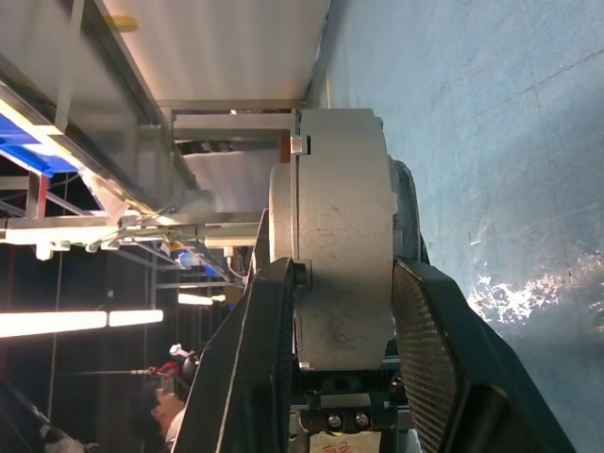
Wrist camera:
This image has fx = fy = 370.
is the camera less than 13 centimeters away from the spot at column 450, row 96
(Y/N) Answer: N
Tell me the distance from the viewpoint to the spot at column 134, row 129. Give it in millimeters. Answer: Its depth is about 872 millimeters.
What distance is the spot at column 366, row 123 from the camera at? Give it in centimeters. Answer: It's 10.8 centimeters away.
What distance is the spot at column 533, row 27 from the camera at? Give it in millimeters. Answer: I'd say 180 millimeters.
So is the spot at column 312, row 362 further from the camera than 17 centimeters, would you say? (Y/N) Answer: N
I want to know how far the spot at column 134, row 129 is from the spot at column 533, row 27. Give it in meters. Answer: The distance is about 0.864 meters.
